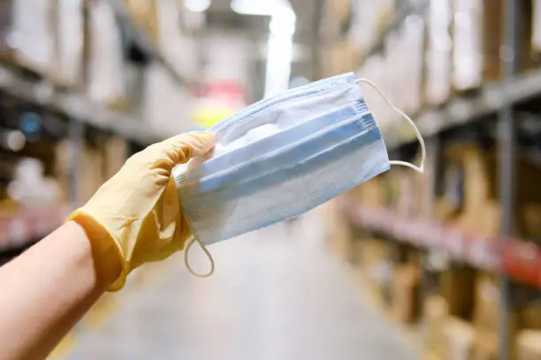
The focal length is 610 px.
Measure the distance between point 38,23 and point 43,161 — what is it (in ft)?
4.59

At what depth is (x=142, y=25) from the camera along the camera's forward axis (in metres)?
4.64

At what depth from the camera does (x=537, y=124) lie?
2980 millimetres

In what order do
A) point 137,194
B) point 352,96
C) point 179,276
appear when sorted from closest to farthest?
point 137,194, point 352,96, point 179,276

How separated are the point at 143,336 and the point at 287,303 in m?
1.16

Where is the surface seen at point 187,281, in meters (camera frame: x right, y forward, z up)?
(-0.68, 4.99, -0.84)

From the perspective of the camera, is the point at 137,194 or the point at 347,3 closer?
the point at 137,194

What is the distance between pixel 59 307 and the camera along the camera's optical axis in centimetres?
81

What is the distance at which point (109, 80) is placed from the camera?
12.3ft

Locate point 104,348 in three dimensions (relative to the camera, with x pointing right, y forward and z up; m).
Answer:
(-0.83, 3.03, -0.85)

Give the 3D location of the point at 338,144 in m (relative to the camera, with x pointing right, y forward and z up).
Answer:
(0.12, 1.06, 0.06)

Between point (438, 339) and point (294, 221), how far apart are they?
7340mm

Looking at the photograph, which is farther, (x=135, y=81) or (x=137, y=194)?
(x=135, y=81)

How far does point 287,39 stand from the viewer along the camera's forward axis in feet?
37.8

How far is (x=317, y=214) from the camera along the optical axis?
877 centimetres

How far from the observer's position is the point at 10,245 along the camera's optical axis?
8.98 feet

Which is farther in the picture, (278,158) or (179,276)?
(179,276)

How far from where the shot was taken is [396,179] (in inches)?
164

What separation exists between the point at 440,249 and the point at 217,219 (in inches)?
75.0

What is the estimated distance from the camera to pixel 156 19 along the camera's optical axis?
17.7 ft

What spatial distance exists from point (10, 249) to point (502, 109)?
2367 mm

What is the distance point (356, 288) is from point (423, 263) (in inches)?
57.9

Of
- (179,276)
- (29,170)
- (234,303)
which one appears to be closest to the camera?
(29,170)
